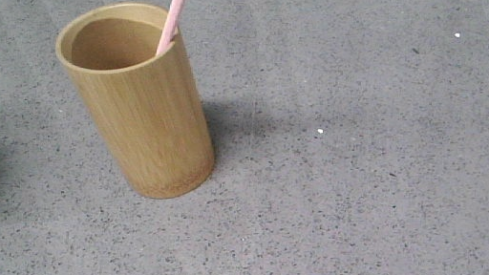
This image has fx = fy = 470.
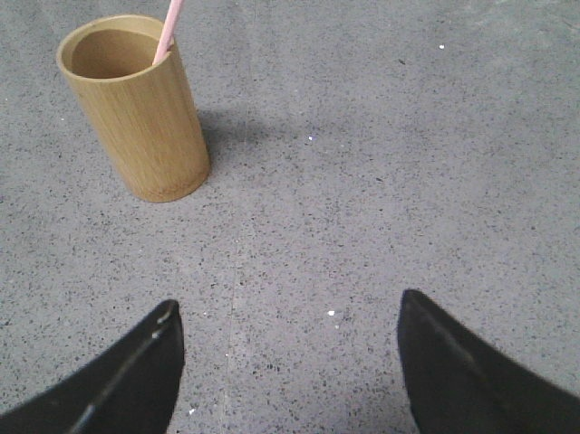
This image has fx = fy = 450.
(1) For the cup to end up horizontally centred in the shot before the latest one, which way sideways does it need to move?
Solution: right
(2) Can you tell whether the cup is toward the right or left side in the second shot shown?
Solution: left
